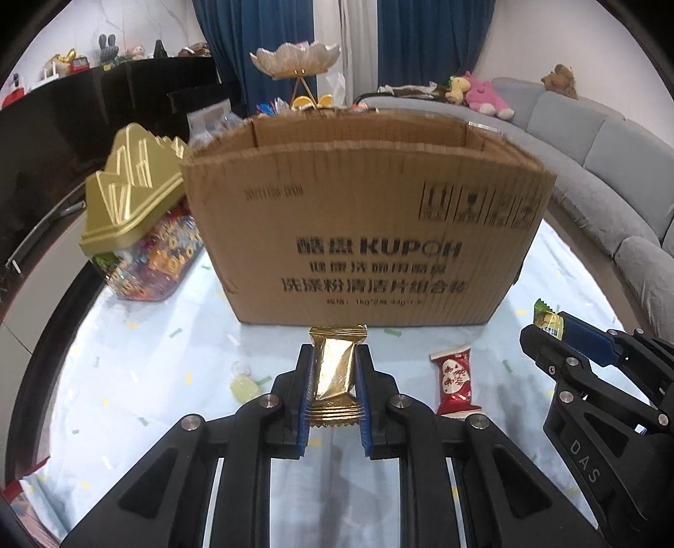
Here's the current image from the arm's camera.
checking depth order, point 514,320 or point 517,171 nearer the camera?
Options: point 517,171 | point 514,320
Answer: point 517,171
Tell me how far into the scene point 282,143 sits, measured from the camera.
Options: 23.5 centimeters | 13.2 centimeters
Answer: 23.5 centimeters
is point 390,445 further away than 10 centimeters from cam
Options: Yes | No
Answer: No
Which lies at a shorter distance from the camera: point 444,107 or point 406,198?
Options: point 444,107 | point 406,198
Answer: point 406,198
Camera distance of point 445,110?
Options: 436.3 centimeters | 299.2 centimeters | 140.7 centimeters | 205.2 centimeters
Answer: 140.7 centimeters
How distant is point 445,110 from point 282,143?
Options: 48.7 centimeters | 117.2 centimeters | 181.8 centimeters | 75.5 centimeters
Answer: 181.8 centimeters
Give the 3D distance separating point 517,171 and point 444,107.
Options: 813.7 centimeters | 1665.3 centimeters | 194.2 centimeters | 397.5 centimeters
Answer: 194.2 centimeters
